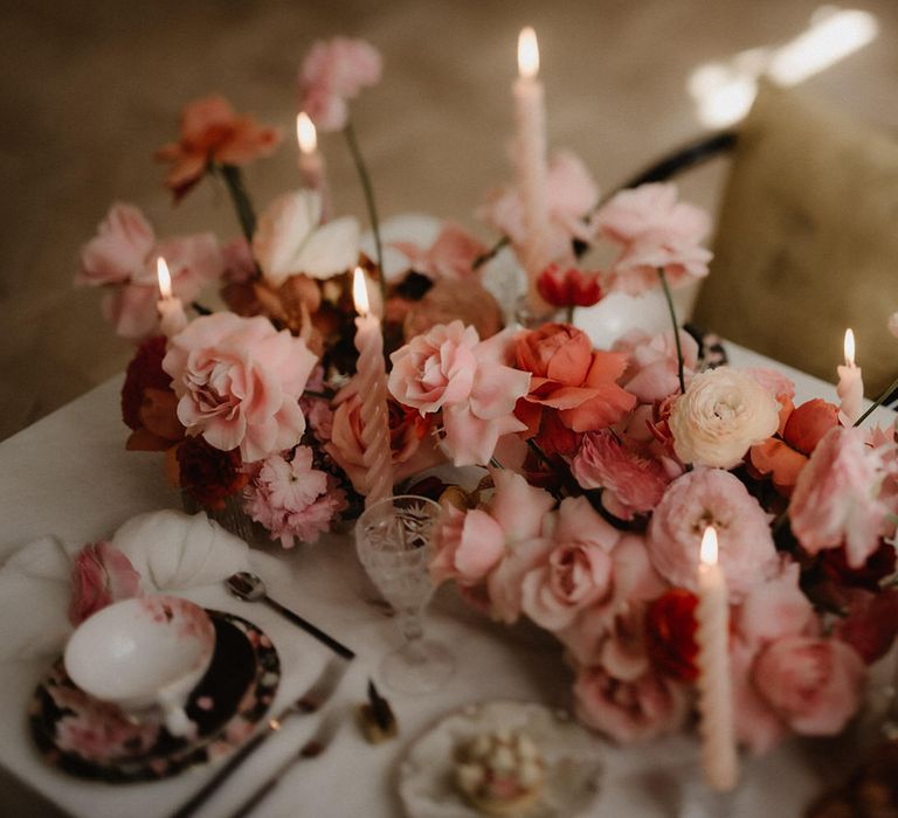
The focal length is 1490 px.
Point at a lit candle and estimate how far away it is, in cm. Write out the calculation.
Pixel: (532, 164)
Opposite edges: (527, 26), (537, 313)
Size in the image = sqrt((537 - 527)**2 + (313 - 26)**2) = 287 px
Real size ~ 24.4 cm
Distance from the camera = focal length * real size / size in the image = 1490 * 24.4 / 287 = 126.7 cm
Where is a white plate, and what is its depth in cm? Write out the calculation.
Pixel: (513, 715)
Opposite edges: (399, 767), (602, 755)
Size in the image = sqrt((602 - 399)**2 + (767 - 755)**2) = 203 px
Real size ~ 12.9 cm
Distance from the camera = focal length * real size / size in the image = 1490 * 12.9 / 203 = 94.7 cm
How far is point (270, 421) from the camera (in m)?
1.050
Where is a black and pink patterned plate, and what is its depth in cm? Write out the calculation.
Pixel: (150, 742)
Opposite edges: (42, 751), (278, 677)
Size in the image = sqrt((278 - 42)**2 + (751 - 677)**2) = 247 px
Real size ~ 16.4 cm
Distance from the camera = focal length * real size / size in the image = 1490 * 16.4 / 247 = 98.9 cm
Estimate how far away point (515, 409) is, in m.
1.031
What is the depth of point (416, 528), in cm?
106.2
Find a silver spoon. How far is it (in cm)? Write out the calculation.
Pixel: (260, 594)
Opposite edges: (230, 575), (354, 657)
Size in the image = sqrt((354 - 230)**2 + (657 - 575)**2) = 149 px
Real size ~ 10.9 cm
Distance from the camera = focal length * real size / size in the image = 1490 * 10.9 / 149 = 109.0 cm
